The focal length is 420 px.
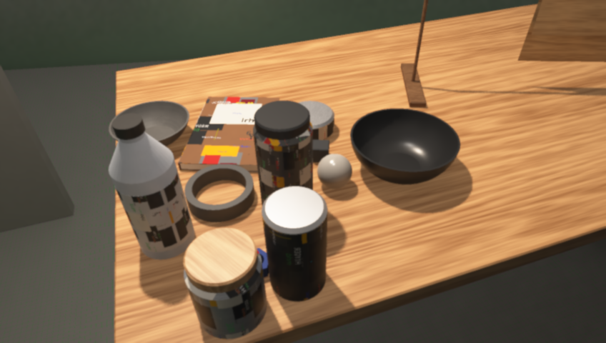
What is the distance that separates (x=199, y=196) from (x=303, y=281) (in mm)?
236

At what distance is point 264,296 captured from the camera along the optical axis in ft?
1.460

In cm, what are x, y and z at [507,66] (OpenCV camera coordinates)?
(43.4, -22.3, 89.5)

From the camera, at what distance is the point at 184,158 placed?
0.654 metres

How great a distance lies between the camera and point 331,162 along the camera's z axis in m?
0.585

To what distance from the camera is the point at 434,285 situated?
0.494 m

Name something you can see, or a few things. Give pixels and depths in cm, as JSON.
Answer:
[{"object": "can", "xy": [296, 242], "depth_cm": 40.4}, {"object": "bottle", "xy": [150, 190], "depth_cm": 45.2}, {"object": "book", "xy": [224, 134], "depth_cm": 70.2}, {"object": "block", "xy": [320, 149], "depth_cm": 64.5}]

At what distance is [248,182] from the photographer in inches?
23.39

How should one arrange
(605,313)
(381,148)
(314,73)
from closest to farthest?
(381,148) < (314,73) < (605,313)

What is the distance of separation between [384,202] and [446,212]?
0.085 meters

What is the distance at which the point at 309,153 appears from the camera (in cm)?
51.0

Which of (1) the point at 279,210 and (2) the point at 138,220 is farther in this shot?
(2) the point at 138,220

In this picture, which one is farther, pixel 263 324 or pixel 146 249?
pixel 146 249

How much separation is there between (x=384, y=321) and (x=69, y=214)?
1.350 meters

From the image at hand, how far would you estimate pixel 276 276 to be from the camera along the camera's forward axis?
0.454 meters

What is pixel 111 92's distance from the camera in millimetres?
2585

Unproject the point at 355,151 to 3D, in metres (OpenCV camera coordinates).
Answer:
(0.075, -0.028, 0.599)

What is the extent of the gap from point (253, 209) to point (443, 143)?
30.3cm
